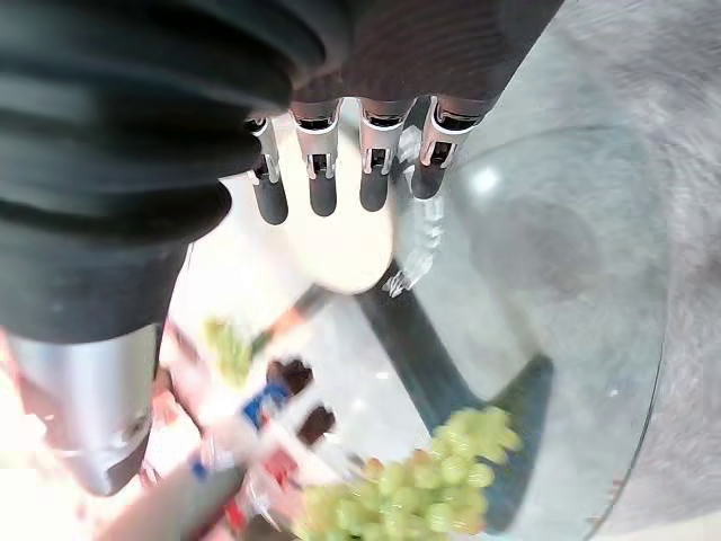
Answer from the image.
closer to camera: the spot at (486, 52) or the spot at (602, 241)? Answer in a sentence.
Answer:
The spot at (486, 52) is nearer the lens.
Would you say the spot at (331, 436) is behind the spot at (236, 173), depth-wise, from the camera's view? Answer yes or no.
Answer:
Yes.
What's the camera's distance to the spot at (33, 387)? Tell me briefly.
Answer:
Maybe 5.6 centimetres.
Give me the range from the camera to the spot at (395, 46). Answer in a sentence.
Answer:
It's about 6.7 centimetres away.
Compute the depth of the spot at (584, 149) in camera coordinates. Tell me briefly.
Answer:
57.0 centimetres from the camera.
